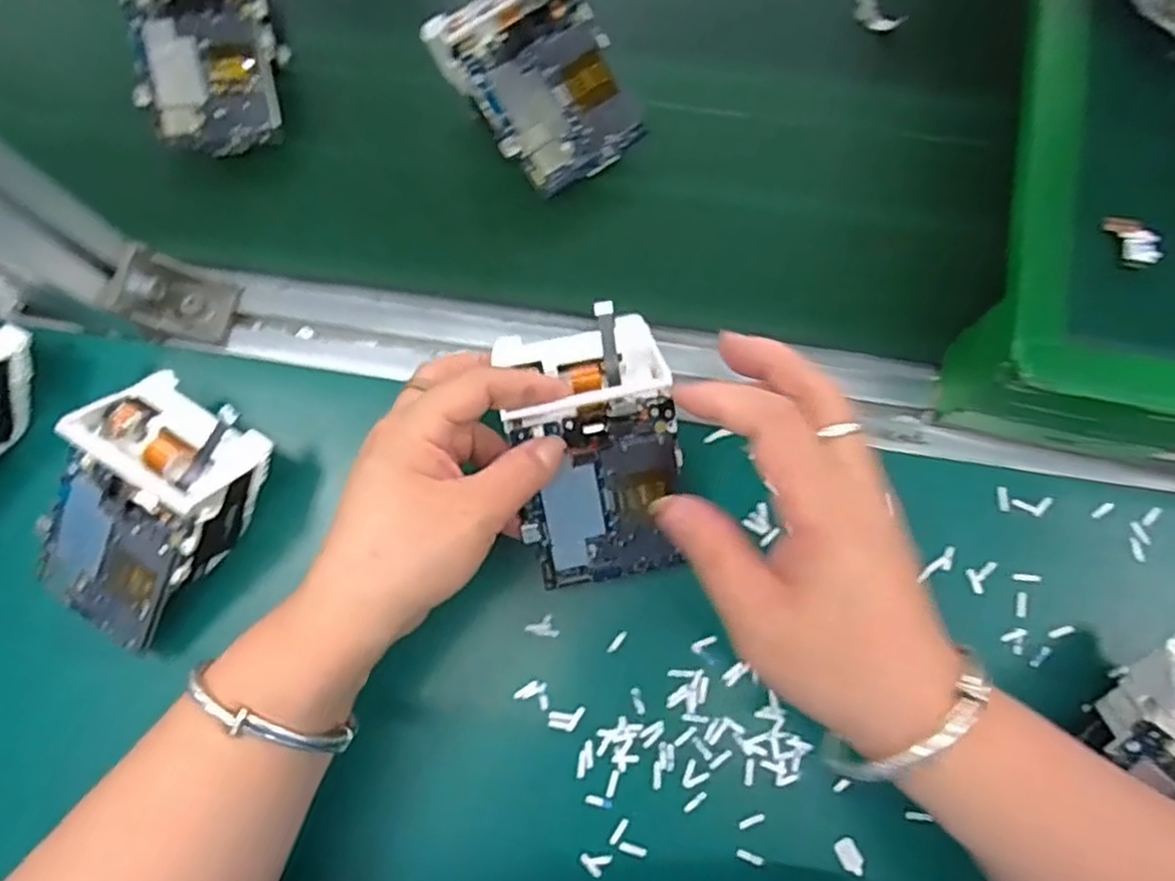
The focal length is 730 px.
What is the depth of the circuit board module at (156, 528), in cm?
33.5
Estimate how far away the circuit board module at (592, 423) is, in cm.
32.9
